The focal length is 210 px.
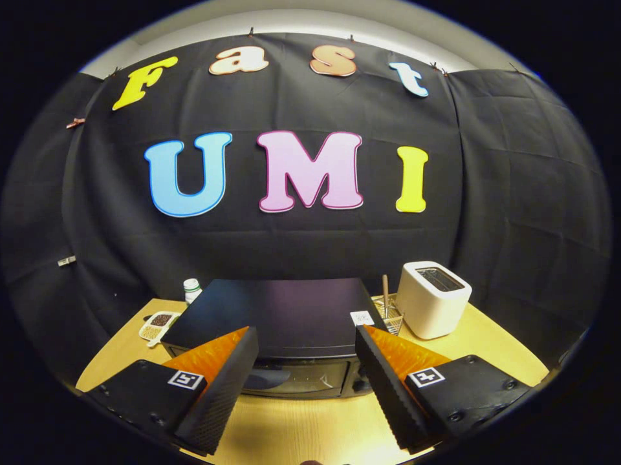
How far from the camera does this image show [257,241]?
2.295 ft

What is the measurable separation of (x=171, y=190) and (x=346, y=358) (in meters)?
0.737

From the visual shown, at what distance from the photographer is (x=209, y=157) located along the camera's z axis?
610 millimetres

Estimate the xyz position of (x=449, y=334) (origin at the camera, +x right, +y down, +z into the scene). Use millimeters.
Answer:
(365, 300, 399)

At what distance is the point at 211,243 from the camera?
2.191 ft

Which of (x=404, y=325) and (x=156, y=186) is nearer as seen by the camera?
(x=404, y=325)

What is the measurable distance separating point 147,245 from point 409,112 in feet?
4.011

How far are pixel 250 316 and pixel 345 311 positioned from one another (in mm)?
145

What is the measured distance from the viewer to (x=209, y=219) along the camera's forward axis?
652mm

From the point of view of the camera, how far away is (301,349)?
0.217m

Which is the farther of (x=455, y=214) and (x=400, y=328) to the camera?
(x=455, y=214)

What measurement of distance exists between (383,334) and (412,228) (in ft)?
2.627

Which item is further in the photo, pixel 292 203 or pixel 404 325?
pixel 292 203

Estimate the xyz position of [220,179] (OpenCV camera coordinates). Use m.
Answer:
(-0.293, -0.201, 0.634)

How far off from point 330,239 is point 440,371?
0.692 metres

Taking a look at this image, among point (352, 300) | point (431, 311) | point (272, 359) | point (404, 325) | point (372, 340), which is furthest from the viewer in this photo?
point (404, 325)

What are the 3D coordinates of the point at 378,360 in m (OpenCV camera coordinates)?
(0.035, 0.075, 0.085)

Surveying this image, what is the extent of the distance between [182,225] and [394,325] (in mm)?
735

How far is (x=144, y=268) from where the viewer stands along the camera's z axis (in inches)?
24.11

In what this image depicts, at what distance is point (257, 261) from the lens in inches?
28.08

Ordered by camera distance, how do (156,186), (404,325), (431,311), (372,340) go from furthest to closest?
(156,186) > (404,325) > (431,311) > (372,340)

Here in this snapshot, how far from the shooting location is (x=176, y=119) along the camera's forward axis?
543 millimetres

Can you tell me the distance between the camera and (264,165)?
65.6cm
